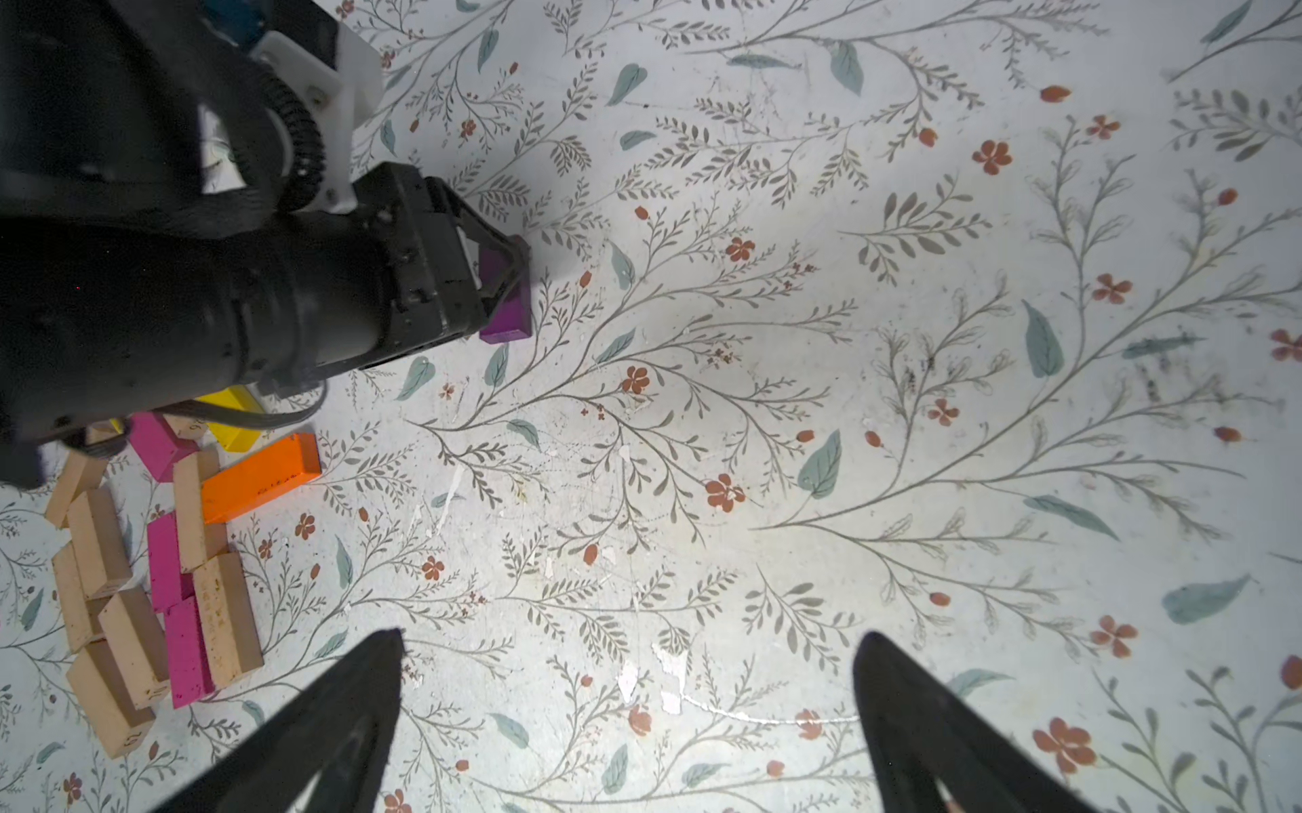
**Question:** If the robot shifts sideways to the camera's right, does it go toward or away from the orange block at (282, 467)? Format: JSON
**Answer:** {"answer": "away from"}

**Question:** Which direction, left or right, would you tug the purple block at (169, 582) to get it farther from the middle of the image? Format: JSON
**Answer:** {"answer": "left"}

